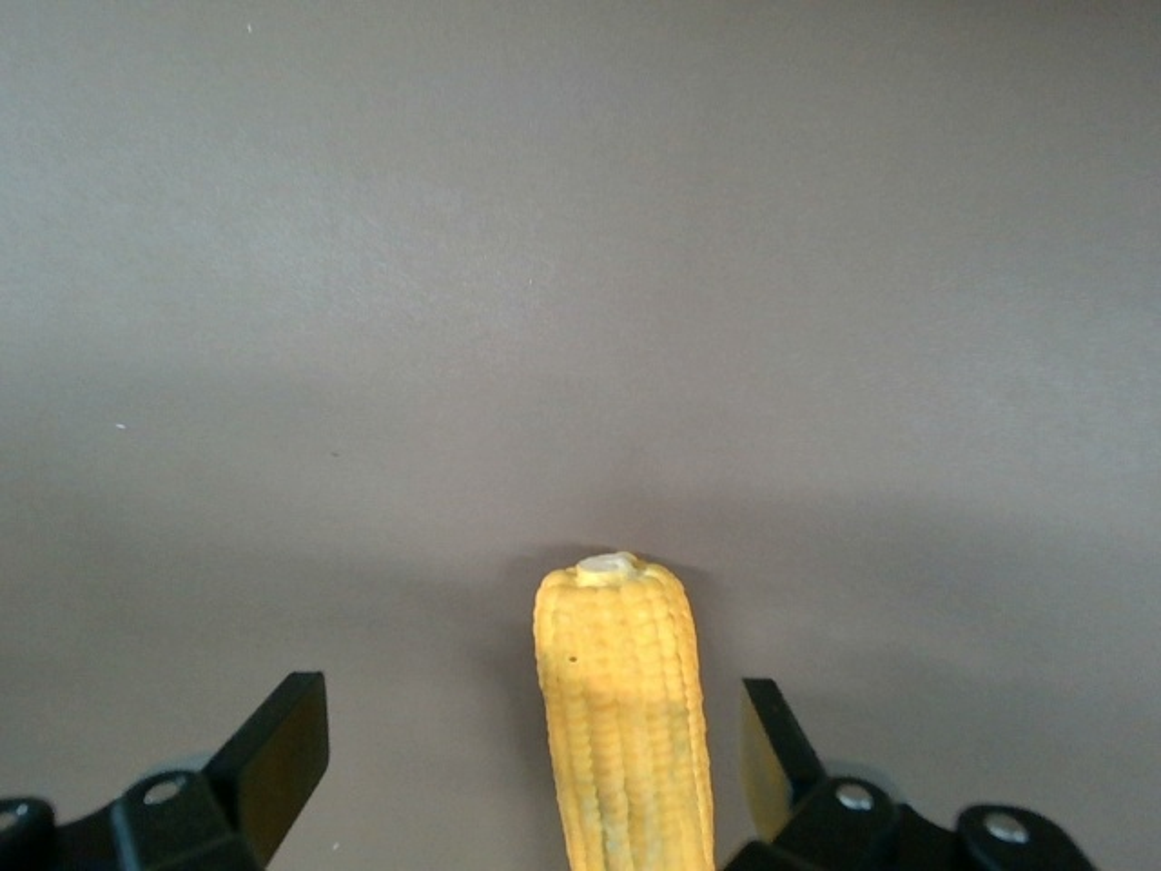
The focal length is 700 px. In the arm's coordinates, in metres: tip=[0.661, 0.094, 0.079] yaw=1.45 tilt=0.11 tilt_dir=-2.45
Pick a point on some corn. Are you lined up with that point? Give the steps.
Corn: pixel (614, 617)
Spot straight below the gripper: (556, 642)
Error right in the image ≈ 0.016 m
Error up in the image ≈ 0.007 m
Image right, in the arm's axes = (cos(yaw), sin(yaw)) = (cos(1.45), sin(1.45)) = (0.121, 0.993)
Image up, in the arm's axes = (-sin(yaw), cos(yaw)) = (-0.993, 0.121)
Move = error right × image right + error up × image up = 0.016 × (0.121, 0.993) + 0.007 × (-0.993, 0.121) = (-0.005, 0.017) m
Target = tip + move = (0.661, 0.094) + (-0.005, 0.017) = (0.656, 0.111) m
Distance to move = √((-0.005)² + 0.017²) = 0.018 m
Lined up (within 0.02 m)? 0.018 < 0.02, so yes
